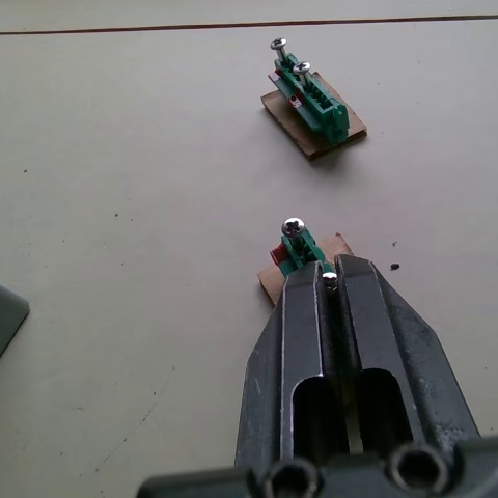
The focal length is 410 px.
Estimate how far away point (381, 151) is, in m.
0.145
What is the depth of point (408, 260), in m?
0.121
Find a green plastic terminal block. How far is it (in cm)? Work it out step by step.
Pixel: (315, 104)
Edge pixels: (292, 105), (319, 82)
Apparent size = √((319 − 292)² + (105 − 82)²) = 35 px
Physical size ≈ 1.3 cm
Distance from the camera = focal length × physical size ÷ apparent size = 410 × 1.3 ÷ 35 = 15.2 cm
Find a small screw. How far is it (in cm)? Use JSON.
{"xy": [278, 44], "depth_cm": 15.2}
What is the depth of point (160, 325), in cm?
11.8
